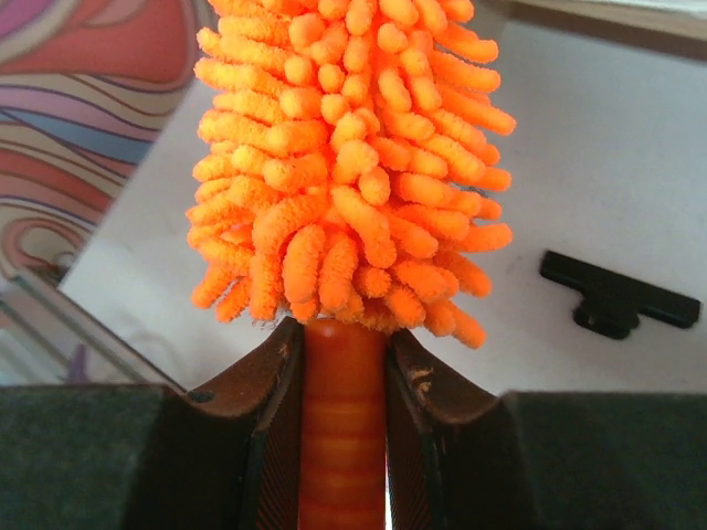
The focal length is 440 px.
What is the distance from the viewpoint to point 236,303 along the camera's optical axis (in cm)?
11.6

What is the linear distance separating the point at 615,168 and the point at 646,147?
2.7cm

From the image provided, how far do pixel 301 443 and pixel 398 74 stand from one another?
99mm

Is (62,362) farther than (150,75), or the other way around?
(150,75)

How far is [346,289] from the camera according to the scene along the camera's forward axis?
9.7cm

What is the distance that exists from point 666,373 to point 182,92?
0.56 m

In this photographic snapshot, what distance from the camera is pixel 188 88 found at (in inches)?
21.17

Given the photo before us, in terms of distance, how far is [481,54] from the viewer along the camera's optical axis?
128 millimetres

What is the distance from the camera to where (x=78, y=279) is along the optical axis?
0.44 meters

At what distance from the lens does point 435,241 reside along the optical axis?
103 mm

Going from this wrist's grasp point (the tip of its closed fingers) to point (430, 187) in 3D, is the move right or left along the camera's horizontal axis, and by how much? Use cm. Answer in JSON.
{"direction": "right", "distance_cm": 2.0}

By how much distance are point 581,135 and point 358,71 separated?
0.30 metres

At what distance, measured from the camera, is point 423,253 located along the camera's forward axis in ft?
0.33

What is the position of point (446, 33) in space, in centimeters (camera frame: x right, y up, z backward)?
(2.7, 6.6, -12.2)

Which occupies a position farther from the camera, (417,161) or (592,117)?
(592,117)

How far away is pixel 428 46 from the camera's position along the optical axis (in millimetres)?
114

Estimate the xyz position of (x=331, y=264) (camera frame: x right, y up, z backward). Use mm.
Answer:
(-5, 1, -97)

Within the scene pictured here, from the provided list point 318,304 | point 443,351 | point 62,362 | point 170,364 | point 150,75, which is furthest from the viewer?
point 150,75

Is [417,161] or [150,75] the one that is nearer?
[417,161]

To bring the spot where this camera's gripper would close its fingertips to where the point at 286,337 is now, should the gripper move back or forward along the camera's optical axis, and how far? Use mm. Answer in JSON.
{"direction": "back", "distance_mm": 31}

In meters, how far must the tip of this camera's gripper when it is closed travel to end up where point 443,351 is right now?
0.19

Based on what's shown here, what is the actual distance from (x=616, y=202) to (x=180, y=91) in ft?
1.60

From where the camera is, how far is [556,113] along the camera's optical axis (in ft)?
1.15

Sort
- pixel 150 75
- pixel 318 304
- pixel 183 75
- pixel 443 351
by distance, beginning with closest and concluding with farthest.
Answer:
pixel 318 304 → pixel 443 351 → pixel 150 75 → pixel 183 75

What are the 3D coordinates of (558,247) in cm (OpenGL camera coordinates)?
(15.2, 1.6, -32.1)

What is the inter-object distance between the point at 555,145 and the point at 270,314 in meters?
0.32

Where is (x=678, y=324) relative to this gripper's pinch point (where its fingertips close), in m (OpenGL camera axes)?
(0.215, -0.018, -0.134)
